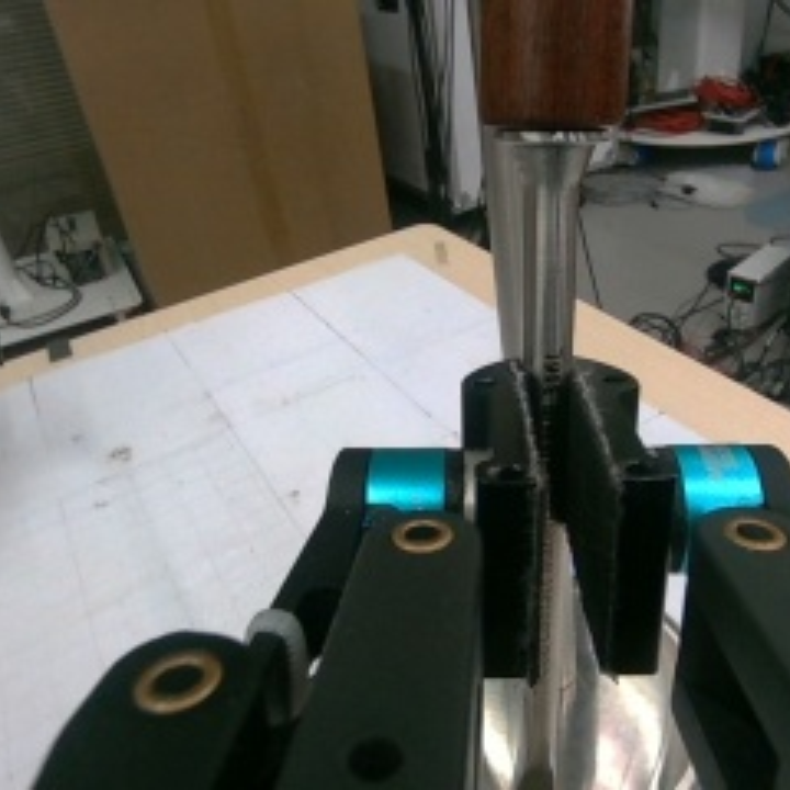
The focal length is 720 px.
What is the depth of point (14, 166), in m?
2.295
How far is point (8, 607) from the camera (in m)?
0.419
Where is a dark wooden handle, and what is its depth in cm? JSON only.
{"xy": [548, 51], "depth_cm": 8.8}
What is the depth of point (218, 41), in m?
1.814
